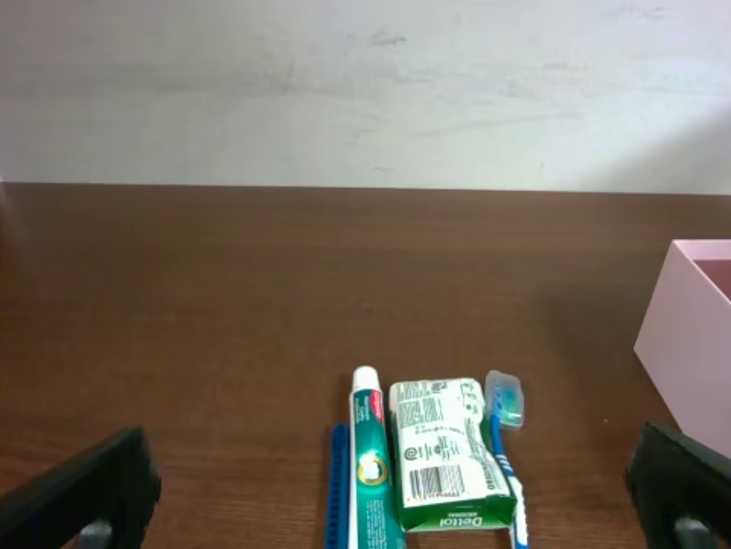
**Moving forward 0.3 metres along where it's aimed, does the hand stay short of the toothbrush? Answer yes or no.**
No.

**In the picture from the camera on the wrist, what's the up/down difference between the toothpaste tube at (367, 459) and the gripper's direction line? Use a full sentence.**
To line the gripper up with the toothpaste tube at (367, 459) in its own frame, it must move 0.133 metres down.

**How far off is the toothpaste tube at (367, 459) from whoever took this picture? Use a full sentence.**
The scene depth at the toothpaste tube at (367, 459) is 0.265 metres.

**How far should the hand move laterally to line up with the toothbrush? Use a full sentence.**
For the fingers to line up with the toothbrush, the hand should shift 0.070 metres to the right.

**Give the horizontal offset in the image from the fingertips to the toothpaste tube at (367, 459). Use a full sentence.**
The lateral move that lines the hand up with the toothpaste tube at (367, 459) is 0.015 metres to the left.

